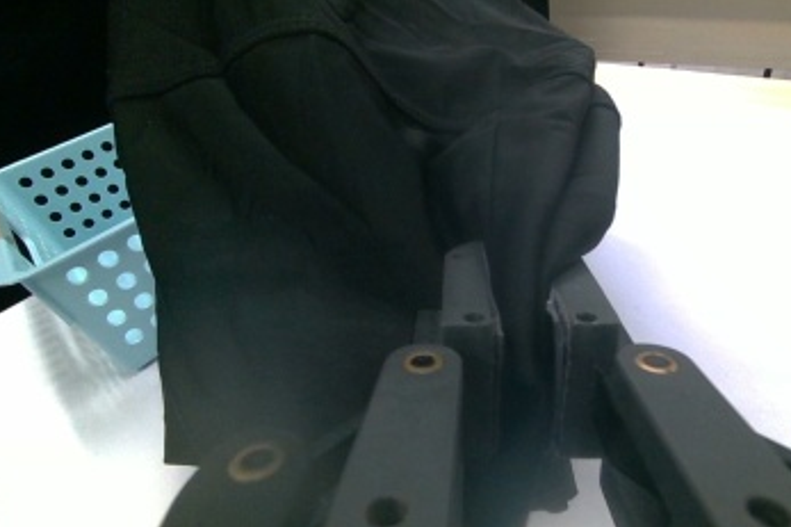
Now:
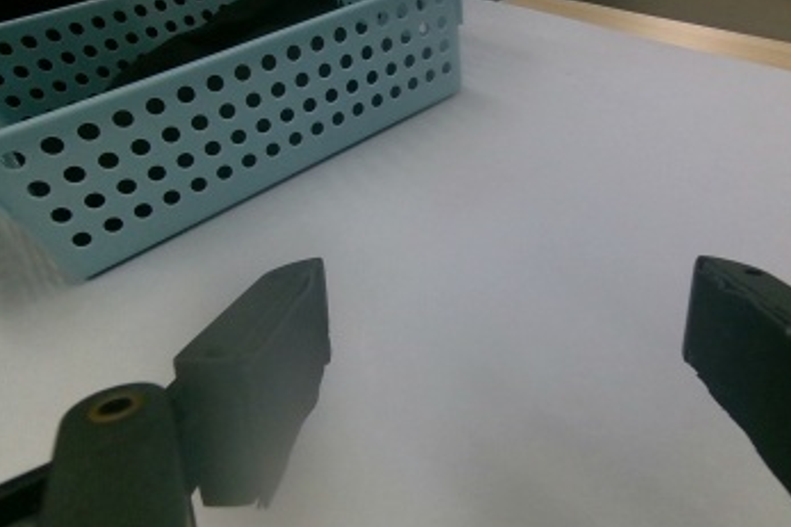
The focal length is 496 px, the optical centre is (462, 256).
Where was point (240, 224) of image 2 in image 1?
hidden
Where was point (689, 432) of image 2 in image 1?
hidden
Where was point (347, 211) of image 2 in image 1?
hidden
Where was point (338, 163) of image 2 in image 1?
hidden
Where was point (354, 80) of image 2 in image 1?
hidden
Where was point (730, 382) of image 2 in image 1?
on the gripper
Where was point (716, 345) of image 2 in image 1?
on the gripper
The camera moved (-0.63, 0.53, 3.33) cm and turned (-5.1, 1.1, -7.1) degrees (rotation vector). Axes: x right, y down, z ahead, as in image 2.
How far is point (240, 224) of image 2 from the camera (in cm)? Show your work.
Same point in image 1: hidden, so can't triangulate
Depth by eye ≈ 27.8 cm
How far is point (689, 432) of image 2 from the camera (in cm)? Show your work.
Same point in image 1: hidden, so can't triangulate
Depth by eye ≈ 17.1 cm
